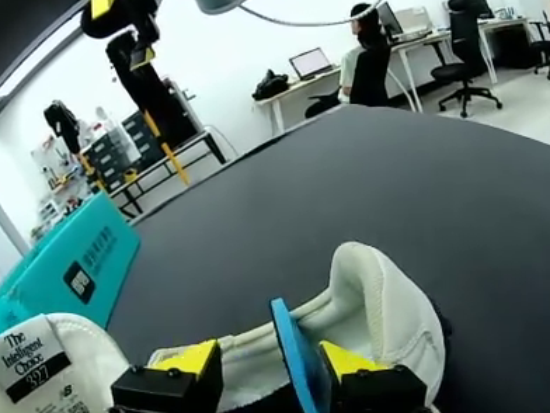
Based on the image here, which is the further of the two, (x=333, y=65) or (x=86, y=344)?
(x=333, y=65)

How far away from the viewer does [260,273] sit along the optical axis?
0.338 metres

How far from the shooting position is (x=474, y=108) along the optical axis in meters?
2.305

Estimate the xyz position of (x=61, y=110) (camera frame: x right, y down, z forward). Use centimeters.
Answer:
(-184.0, -88.1, 198.5)

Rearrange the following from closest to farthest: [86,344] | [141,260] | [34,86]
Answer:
1. [86,344]
2. [141,260]
3. [34,86]

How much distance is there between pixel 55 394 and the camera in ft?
0.278

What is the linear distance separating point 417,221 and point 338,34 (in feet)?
10.588

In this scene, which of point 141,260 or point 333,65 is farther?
point 333,65

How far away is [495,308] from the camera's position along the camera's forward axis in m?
0.161

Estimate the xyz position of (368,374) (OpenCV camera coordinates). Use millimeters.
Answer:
(29, 51, 77)

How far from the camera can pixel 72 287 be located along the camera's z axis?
35.5 centimetres

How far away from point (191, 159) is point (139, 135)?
68.9 centimetres

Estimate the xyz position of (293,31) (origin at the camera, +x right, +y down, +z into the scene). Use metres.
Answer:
(0.204, -1.862, 2.755)

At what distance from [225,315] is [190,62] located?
3000 mm

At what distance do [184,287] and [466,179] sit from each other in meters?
0.394

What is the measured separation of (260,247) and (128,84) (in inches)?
81.16

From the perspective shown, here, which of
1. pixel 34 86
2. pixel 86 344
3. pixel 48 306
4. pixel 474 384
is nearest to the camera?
pixel 86 344

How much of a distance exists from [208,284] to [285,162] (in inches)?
14.25

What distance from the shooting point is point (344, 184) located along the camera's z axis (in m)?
0.429

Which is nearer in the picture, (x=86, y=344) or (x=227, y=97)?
(x=86, y=344)

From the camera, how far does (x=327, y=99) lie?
224.8 centimetres

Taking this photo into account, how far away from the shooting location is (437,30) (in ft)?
9.129

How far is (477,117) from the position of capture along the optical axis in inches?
84.52
